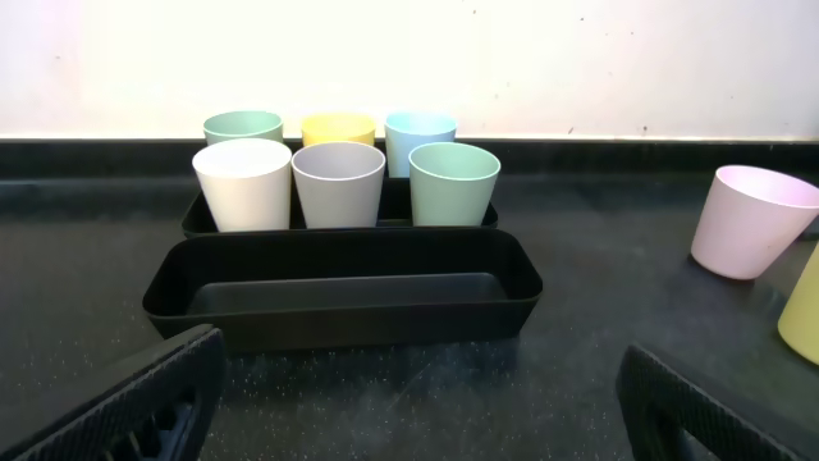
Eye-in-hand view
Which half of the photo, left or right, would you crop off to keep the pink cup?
Left.
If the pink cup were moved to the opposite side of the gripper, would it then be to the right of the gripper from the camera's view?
No.
